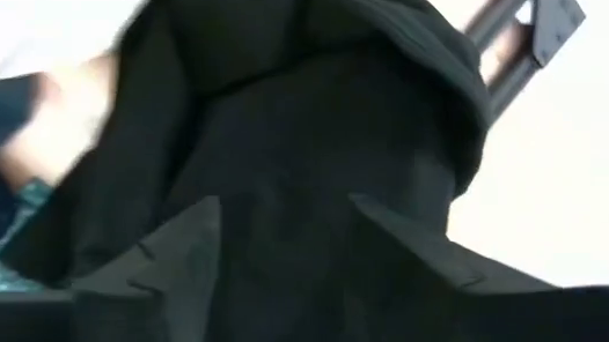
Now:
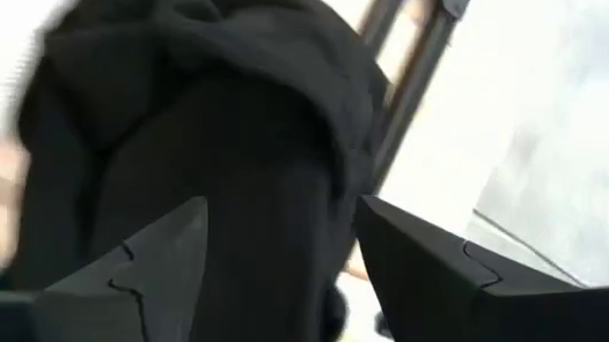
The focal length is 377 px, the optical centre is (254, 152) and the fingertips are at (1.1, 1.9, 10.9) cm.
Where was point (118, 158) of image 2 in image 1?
[224, 109]
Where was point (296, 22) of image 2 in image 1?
[424, 23]
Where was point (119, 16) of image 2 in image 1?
out of view
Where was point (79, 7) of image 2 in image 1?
out of view
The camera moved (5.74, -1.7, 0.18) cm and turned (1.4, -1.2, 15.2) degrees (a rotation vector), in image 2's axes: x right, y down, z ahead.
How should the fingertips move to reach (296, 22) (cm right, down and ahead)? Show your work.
In image 1: (424, 23)
Lens distortion: small
Without the rotation = (424, 23) rotated by (-1.4, 1.2, -15.2) degrees = (393, -9)
Disparity in x = 393 - 296 = 97 px
Pixels from centre = 393 - 254 = 139 px
Depth = (focal length × move right - pixels from centre × move ahead) / disparity = (377 × 5.74 - 139 × 0.18) / 97 = (2163.98 - 25.02) / 97 = 2138.96 / 97 = 22.1 cm
Right of the camera = (x - centre x) × depth / focal length = (296 - 254) × 22.1 / 377 = 2.5 cm
Down from the camera = (y - centre y) × depth / focal length = (22 - 152) × 22.1 / 377 = -7.6 cm
Offset = (right, down, depth) - fingertips = (2.5, -7.6, 22.1) - (1.1, 1.9, 10.9) = (1.4, -9.5, 11.2) cm
Would closing now pinch that exact spot? no
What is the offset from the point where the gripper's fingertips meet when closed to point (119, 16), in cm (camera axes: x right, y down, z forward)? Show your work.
In image 1: out of view, so can't triangulate
Estimated depth ≈ 23.9 cm
Right of the camera = (x - centre x) × depth / focal length = (119 - 254) × 23.9 / 377 = -8.6 cm
Down from the camera = (y - centre y) × depth / focal length = (16 - 152) × 23.9 / 377 = -8.6 cm
Offset = (right, down, depth) - fingertips = (-8.6, -8.6, 23.9) - (1.1, 1.9, 10.9) = (-9.7, -10.5, 13.0) cm
Would closing now pinch that exact spot? no
